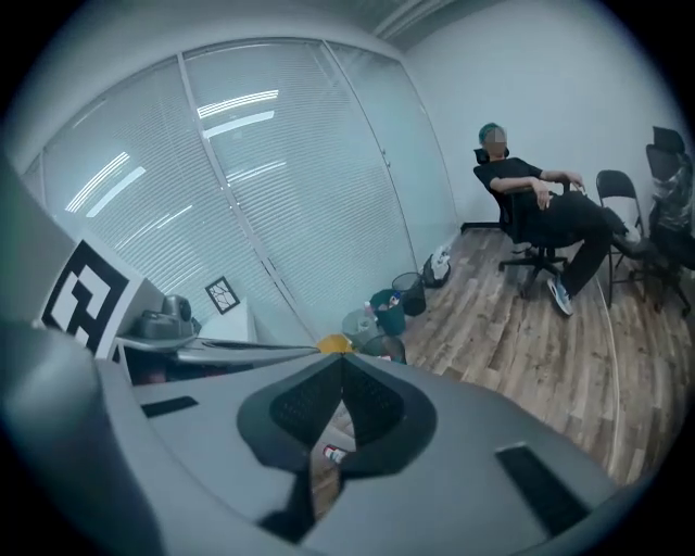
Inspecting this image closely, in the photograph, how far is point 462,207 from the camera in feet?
6.04

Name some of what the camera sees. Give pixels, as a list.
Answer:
- small bottle (335,455)

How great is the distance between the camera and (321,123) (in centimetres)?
81.9

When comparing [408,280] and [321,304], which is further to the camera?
[408,280]

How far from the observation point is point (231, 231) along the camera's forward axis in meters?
0.71

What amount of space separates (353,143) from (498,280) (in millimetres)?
1526

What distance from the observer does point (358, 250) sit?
110.6 centimetres

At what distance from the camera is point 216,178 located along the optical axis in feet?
2.00

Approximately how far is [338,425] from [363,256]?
1.05 m

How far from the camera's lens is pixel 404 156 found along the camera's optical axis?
1.22m

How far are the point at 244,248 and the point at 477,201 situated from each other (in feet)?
8.14

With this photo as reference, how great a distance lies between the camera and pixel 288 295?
89.2cm

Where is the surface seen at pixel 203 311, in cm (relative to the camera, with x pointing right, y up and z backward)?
(-71.9, -17.9, -67.0)

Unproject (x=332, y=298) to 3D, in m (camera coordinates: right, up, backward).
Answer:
(-0.086, -0.145, -1.051)

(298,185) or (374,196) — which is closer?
(298,185)

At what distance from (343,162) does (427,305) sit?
121.2 centimetres

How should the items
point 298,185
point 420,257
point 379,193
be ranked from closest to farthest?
point 298,185 → point 379,193 → point 420,257

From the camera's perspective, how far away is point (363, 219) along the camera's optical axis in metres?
1.09
